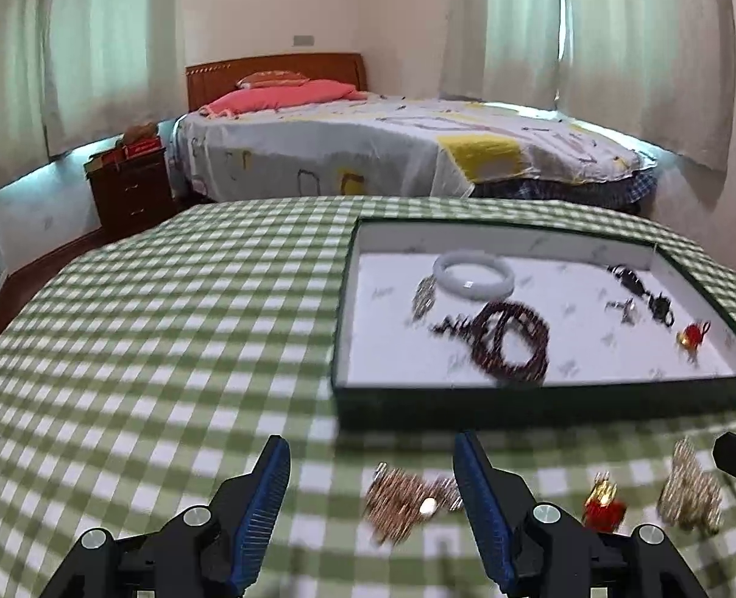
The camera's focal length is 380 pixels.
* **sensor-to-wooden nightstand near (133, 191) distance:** 5.6 ft
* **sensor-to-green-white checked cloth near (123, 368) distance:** 0.7 ft
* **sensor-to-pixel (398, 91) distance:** 8.0 ft
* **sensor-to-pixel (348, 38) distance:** 8.0 ft
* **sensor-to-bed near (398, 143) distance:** 2.1 ft
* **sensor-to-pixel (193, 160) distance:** 5.5 ft
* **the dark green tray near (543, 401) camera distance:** 0.5 ft
